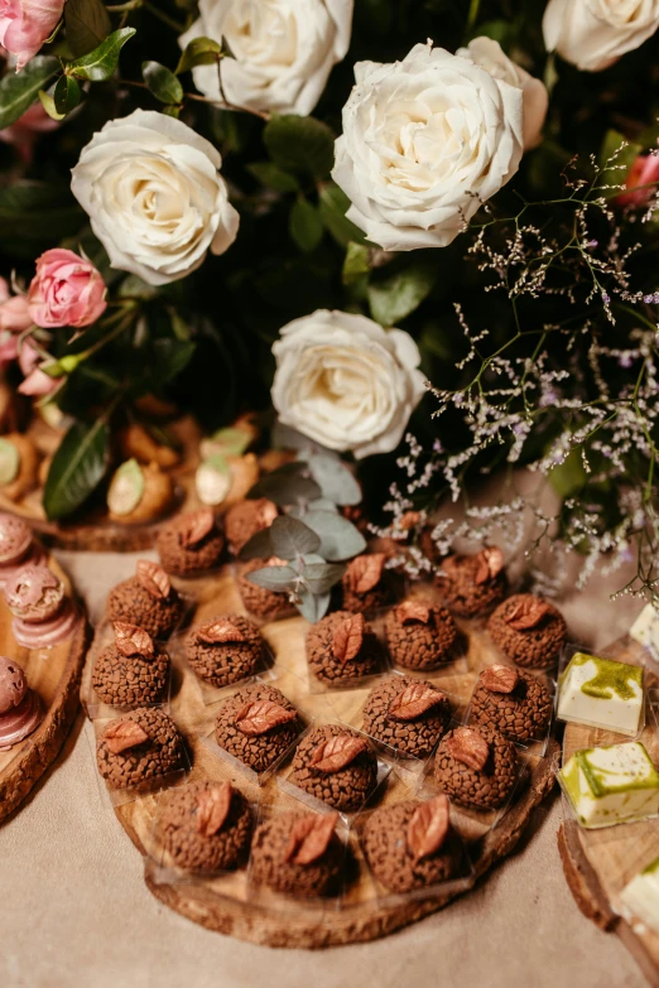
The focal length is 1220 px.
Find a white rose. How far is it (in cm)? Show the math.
Pixel: (426, 145)
Endpoints: (373, 241), (471, 62)
Span in the image = sqrt((471 - 373)**2 + (241 - 62)**2) = 204 px
Actual span ~ 7.1 cm
Depth = focal length * actual span / span in the image = 1220 * 7.1 / 204 = 42.5 cm
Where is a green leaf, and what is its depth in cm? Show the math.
Pixel: (76, 468)
Endpoints: (51, 520), (100, 419)
Span in the image = sqrt((100 - 51)**2 + (520 - 419)**2) = 112 px
Actual span ~ 5.0 cm
Depth = focal length * actual span / span in the image = 1220 * 5.0 / 112 = 54.5 cm
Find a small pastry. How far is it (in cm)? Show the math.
Pixel: (412, 844)
Endpoints: (366, 859), (453, 830)
Span in the image = sqrt((453 - 366)**2 + (859 - 830)**2) = 92 px
Actual span ~ 3.1 cm
Depth = focal length * actual span / span in the image = 1220 * 3.1 / 92 = 41.1 cm
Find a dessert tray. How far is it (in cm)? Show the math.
Pixel: (282, 793)
Endpoints: (89, 724), (516, 842)
Span in the image = sqrt((516 - 89)**2 + (842 - 724)**2) = 443 px
Actual span ~ 15.9 cm
Depth = focal length * actual span / span in the image = 1220 * 15.9 / 443 = 43.8 cm
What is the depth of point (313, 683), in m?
0.476
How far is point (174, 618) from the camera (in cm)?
49.7
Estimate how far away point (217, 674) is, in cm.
46.8
